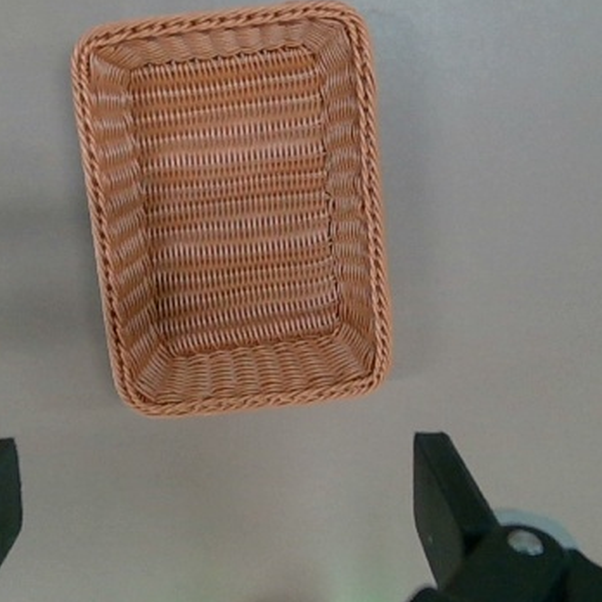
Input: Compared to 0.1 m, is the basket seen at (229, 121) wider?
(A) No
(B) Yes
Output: B
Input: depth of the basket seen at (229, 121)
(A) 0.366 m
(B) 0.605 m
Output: B
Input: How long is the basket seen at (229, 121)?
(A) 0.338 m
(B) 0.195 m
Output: A
